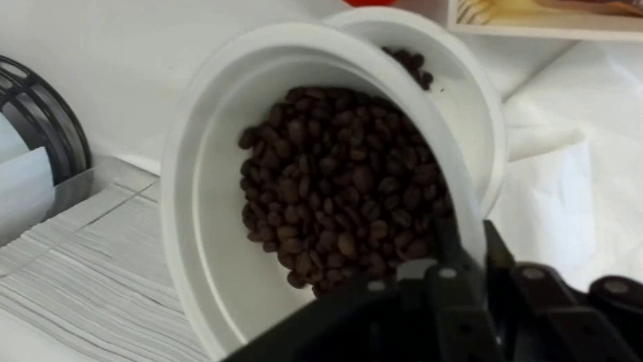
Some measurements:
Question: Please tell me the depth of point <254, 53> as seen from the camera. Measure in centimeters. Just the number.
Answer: 18.1

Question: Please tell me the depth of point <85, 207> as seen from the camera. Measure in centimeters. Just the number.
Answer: 44.2

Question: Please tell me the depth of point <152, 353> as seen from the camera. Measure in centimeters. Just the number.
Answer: 34.5

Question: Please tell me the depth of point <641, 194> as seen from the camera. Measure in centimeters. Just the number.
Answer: 27.8

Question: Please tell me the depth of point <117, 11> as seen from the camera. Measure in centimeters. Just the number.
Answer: 40.4

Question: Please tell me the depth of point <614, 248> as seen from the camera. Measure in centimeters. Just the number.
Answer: 30.7

